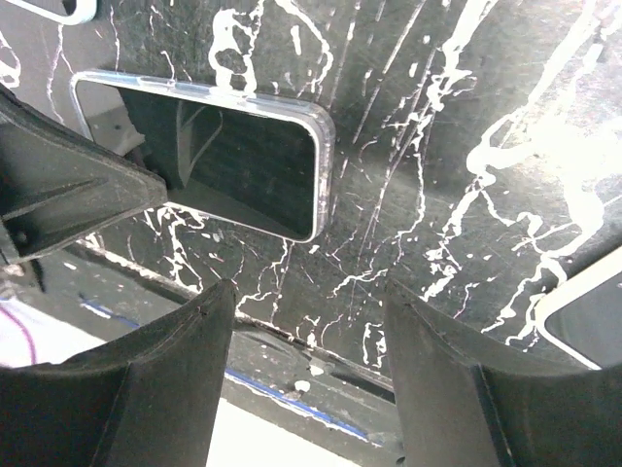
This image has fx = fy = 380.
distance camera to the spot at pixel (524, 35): 5 in.
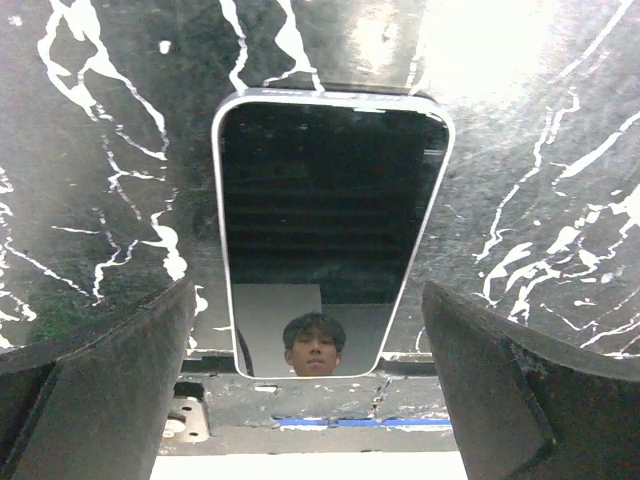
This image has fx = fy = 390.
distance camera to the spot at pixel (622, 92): 5 in.
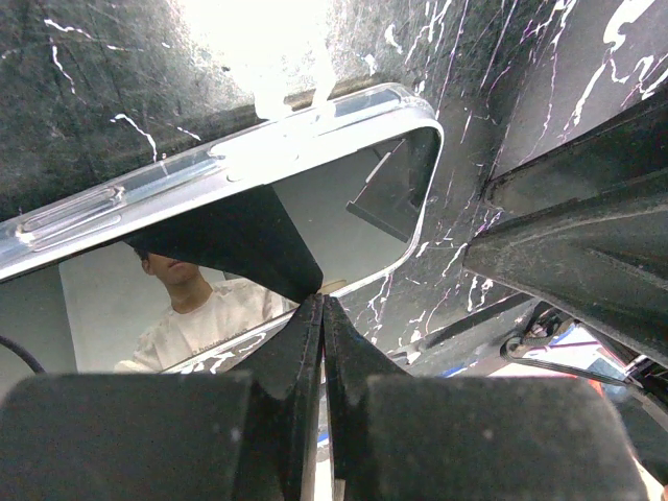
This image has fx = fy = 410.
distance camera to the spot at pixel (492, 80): 5 in.
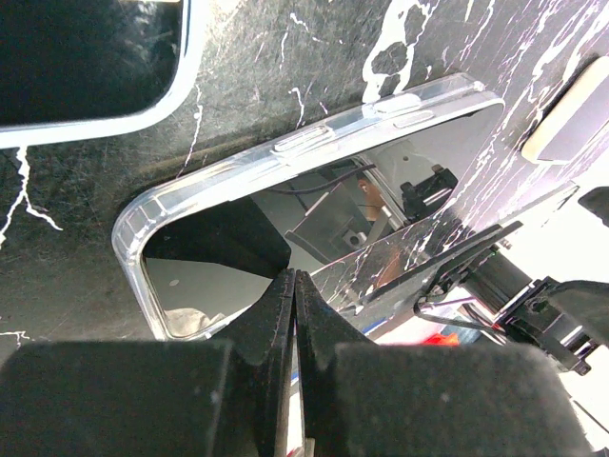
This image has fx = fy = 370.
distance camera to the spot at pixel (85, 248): 4 in.
